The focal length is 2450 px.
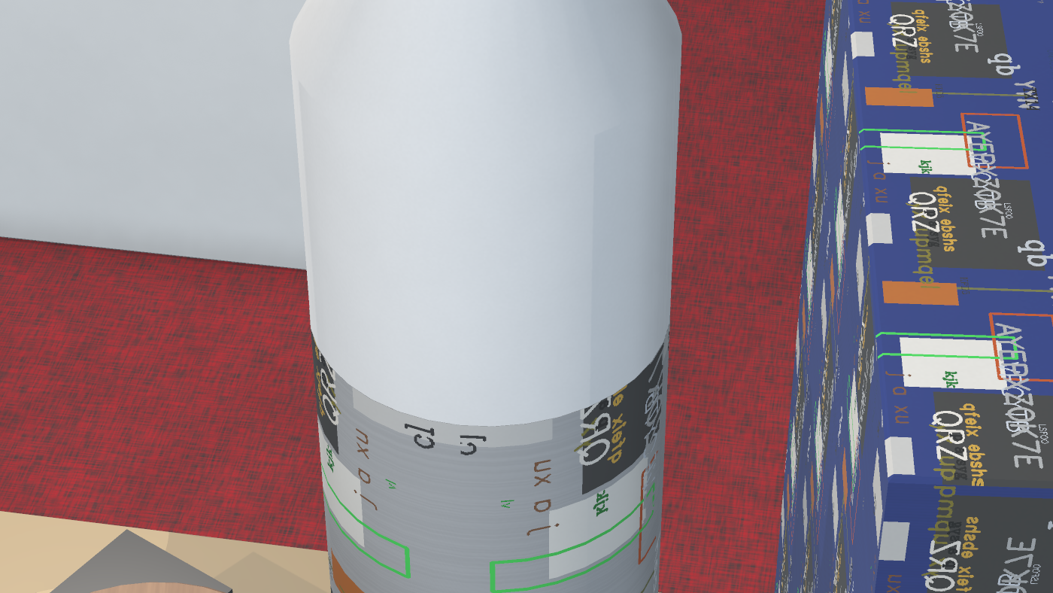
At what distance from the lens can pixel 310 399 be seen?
1.731m

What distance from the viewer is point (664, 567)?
160.3 centimetres

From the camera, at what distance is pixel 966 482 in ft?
1.234

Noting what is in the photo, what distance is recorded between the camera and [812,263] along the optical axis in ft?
1.823

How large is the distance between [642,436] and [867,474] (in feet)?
0.613

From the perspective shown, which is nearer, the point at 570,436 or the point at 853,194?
the point at 853,194

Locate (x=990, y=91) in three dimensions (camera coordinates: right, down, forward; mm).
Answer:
(86, -38, 457)

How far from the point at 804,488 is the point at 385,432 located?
99 millimetres

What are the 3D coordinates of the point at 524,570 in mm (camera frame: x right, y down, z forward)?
(0, 66, 596)

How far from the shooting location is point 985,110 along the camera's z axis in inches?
17.79

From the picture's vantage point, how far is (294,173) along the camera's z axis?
1.783 m

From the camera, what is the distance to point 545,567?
0.597 meters

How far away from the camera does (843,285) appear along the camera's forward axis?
0.470 metres

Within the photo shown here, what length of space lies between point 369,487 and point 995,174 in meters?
0.209

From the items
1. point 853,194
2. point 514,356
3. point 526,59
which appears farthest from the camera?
point 514,356

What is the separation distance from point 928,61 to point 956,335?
8.0cm

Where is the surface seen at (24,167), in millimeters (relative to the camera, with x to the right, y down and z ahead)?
(-373, -96, 1824)

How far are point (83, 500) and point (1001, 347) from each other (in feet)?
4.313

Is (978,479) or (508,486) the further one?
(508,486)

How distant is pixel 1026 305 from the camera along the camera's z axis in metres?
0.408

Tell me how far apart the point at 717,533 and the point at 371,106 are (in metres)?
1.134

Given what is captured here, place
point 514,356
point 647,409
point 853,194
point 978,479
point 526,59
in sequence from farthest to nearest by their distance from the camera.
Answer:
1. point 647,409
2. point 514,356
3. point 526,59
4. point 853,194
5. point 978,479
